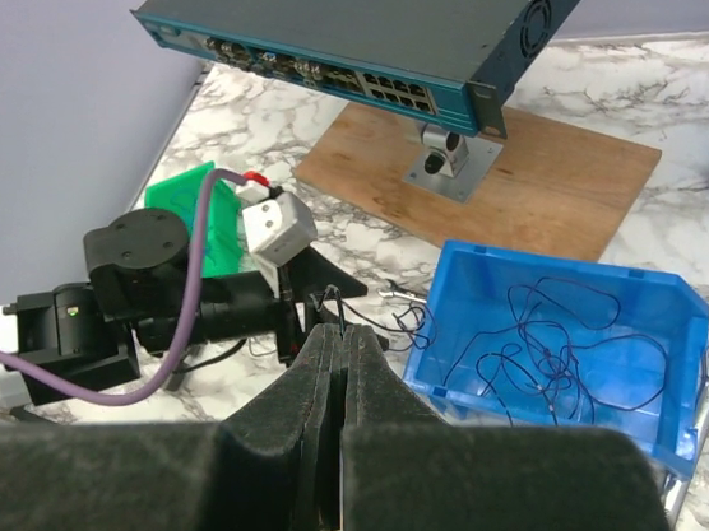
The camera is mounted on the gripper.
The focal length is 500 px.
Q1. Work out how far pixel (694, 460) is from pixel (699, 206). (in cm) Leave out the unit.
A1. 28.4

Q2. Say whether pixel (91, 418) is located less than 41 cm from the camera that shot this.
A2. Nope

Q3. Distance between pixel (100, 409) and pixel (96, 148) please
(in cm) Leave out the unit.
A3. 45.0

Q4. From this vantage point, how far off is pixel (96, 148)? (in cm) Leave out the unit.
A4. 87.6

